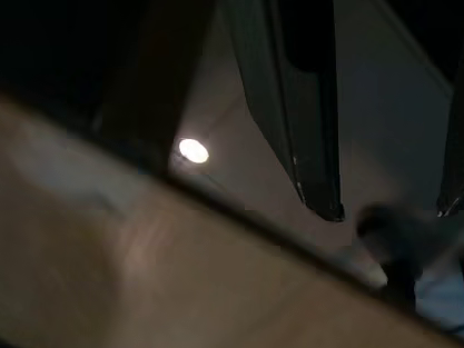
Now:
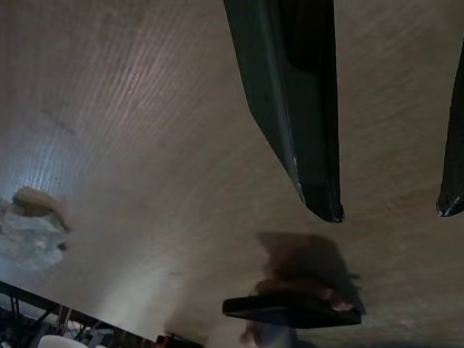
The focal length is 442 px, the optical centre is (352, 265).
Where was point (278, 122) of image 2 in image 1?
on the gripper
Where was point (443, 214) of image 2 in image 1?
on the gripper
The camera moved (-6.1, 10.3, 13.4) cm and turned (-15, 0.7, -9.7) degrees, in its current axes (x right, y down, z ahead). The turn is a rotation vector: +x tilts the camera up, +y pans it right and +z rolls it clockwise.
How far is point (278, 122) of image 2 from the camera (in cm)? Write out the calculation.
Same point in image 1: it moves with the camera, so can't triangulate
Estimated depth ≈ 7.3 cm
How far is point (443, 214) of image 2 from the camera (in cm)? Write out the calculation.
Same point in image 1: it moves with the camera, so can't triangulate
Estimated depth ≈ 11.0 cm
